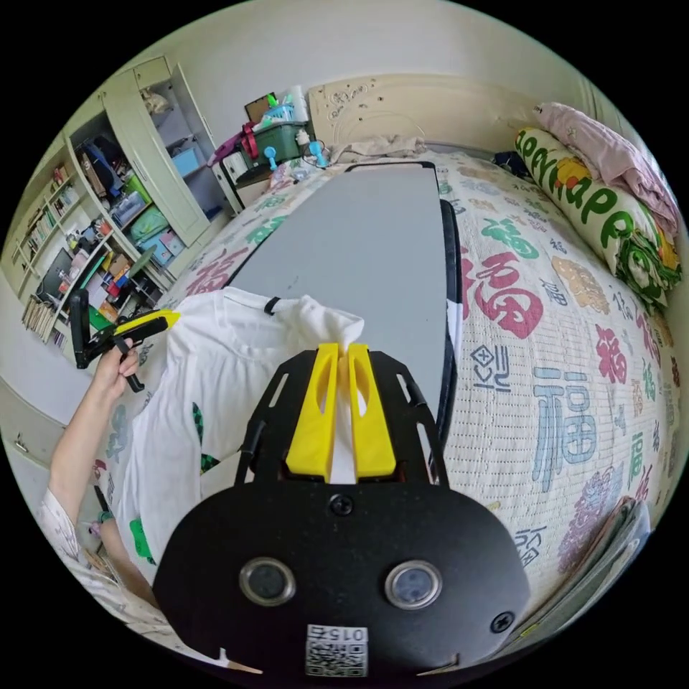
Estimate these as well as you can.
**Question:** quick q: the point at (392, 202) farther from cam than the point at (403, 303)?
[a] Yes
[b] No
**Answer:** [a] Yes

**Question:** quick q: the point at (300, 237) farther from cam than the point at (240, 418)?
[a] Yes
[b] No
**Answer:** [a] Yes

**Question:** quick q: the point at (453, 395) farther from cam than the point at (369, 181)?
[a] Yes
[b] No
**Answer:** [b] No

**Question:** What depth would a depth sensor at the camera report for the point at (450, 397)?
[a] 144.4 cm
[b] 78.1 cm
[c] 42.3 cm
**Answer:** [c] 42.3 cm

**Question:** what's the real distance the point at (403, 303) to the point at (300, 237)
[a] 142.5 cm
[b] 65.5 cm
**Answer:** [b] 65.5 cm

